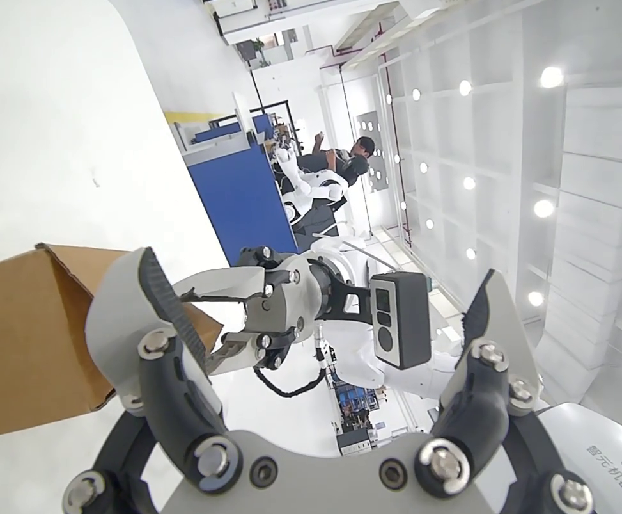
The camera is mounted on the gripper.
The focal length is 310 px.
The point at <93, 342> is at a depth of 0.3 feet.
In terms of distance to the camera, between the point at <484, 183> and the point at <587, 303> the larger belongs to the point at <484, 183>.
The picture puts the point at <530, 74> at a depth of 13.9 feet.
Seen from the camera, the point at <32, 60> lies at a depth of 0.9 feet.
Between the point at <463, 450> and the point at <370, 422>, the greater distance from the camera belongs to the point at <370, 422>.
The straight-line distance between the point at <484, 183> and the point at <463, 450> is 21.4 feet.
